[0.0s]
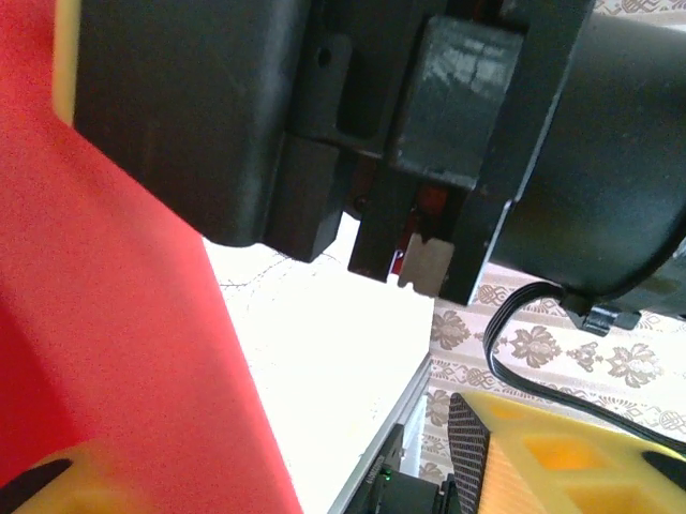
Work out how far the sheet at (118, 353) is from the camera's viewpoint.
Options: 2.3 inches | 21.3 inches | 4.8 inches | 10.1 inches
4.8 inches
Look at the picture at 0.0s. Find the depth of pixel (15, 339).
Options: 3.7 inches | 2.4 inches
3.7 inches
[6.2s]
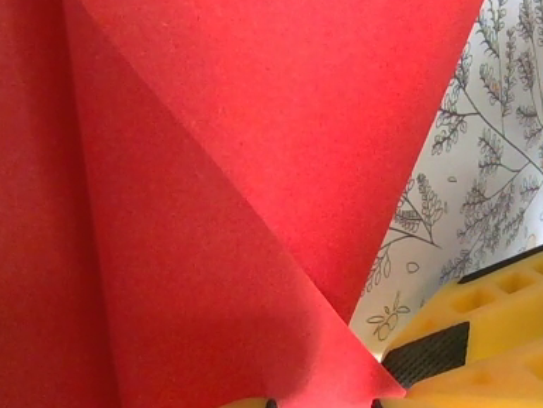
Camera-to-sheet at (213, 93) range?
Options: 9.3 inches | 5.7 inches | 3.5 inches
3.5 inches
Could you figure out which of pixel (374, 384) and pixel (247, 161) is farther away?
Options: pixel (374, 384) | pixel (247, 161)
pixel (374, 384)
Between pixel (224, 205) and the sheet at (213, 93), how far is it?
0.7 inches
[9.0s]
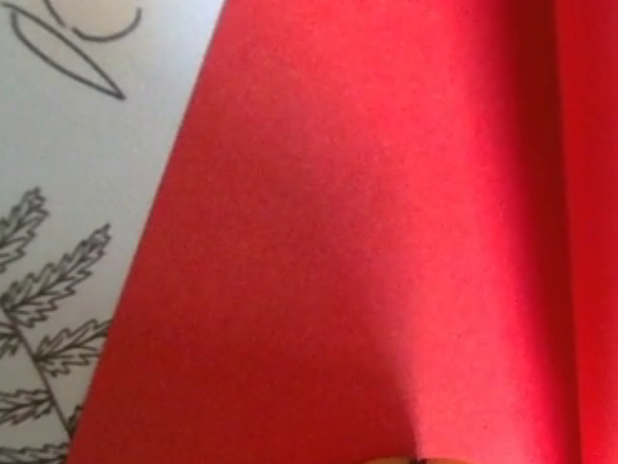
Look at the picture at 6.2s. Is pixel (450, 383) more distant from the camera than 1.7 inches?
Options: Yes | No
Yes
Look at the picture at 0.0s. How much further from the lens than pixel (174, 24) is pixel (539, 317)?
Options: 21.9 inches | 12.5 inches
21.9 inches
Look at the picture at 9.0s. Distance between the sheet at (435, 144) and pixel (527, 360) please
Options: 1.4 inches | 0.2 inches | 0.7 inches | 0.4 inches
1.4 inches
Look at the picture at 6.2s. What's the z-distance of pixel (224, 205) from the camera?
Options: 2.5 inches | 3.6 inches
3.6 inches
